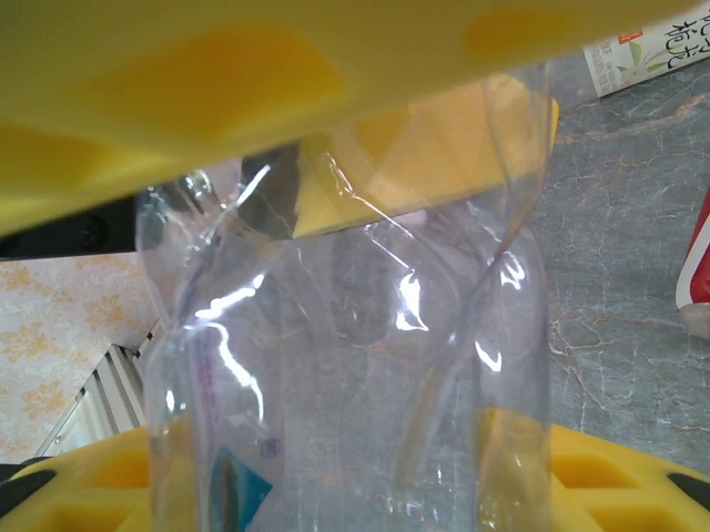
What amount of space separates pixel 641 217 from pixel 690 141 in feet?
0.190

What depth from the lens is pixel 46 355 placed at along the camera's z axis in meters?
0.572

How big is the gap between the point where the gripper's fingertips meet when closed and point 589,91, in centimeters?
32.3

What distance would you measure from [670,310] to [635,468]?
0.209 meters

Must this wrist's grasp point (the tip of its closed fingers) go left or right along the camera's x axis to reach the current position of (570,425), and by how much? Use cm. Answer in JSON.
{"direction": "right", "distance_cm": 11.5}

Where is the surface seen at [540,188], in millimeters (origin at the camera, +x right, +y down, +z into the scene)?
(131, -53, 311)

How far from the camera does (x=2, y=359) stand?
1.776 feet

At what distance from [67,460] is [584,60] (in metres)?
0.340

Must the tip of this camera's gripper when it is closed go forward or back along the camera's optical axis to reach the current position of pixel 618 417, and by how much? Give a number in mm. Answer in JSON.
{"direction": "forward", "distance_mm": 130}

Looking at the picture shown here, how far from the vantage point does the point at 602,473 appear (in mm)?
69

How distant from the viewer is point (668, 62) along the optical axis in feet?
0.932

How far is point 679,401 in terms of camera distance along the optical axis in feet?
0.695

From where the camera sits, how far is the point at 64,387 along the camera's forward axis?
59.9 centimetres

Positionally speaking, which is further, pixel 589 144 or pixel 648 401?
pixel 589 144

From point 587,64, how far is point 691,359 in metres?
0.198

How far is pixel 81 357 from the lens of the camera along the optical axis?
60.1cm

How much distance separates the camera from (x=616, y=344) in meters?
0.240

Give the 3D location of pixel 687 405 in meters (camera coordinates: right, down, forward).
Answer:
(0.160, 0.070, 0.209)

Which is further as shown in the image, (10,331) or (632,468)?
(10,331)

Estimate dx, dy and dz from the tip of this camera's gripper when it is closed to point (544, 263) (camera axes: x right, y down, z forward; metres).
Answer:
(0.122, -0.035, 0.193)

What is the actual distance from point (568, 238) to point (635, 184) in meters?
0.052

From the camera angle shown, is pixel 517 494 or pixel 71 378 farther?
pixel 71 378

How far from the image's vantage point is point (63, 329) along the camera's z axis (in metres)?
0.575

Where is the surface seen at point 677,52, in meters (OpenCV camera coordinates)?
(0.204, -0.135, 0.276)

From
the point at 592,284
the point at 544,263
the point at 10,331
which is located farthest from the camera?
the point at 10,331

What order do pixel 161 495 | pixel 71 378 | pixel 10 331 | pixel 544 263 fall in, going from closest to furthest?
pixel 161 495 → pixel 544 263 → pixel 10 331 → pixel 71 378
